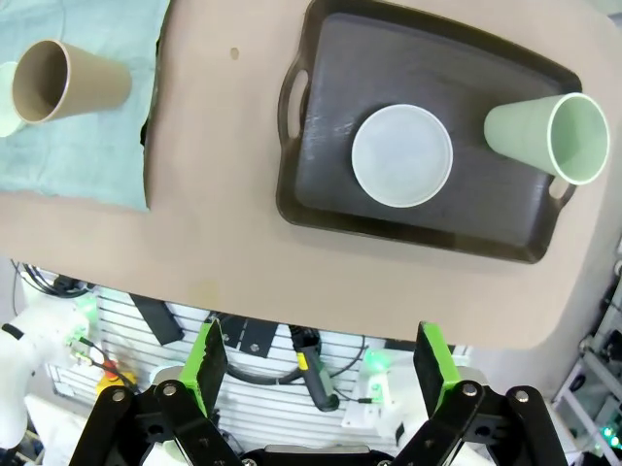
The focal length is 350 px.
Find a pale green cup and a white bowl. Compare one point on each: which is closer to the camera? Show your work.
Pale green cup: pixel (544, 131), depth: about 26.1 cm
White bowl: pixel (403, 156), depth: about 38.4 cm
Comparison: 26.1 < 38.4
Closer: pale green cup
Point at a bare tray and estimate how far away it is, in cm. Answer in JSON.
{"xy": [330, 208], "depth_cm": 44.7}
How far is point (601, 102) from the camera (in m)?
0.390
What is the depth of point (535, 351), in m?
1.618
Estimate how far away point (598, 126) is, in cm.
26.0
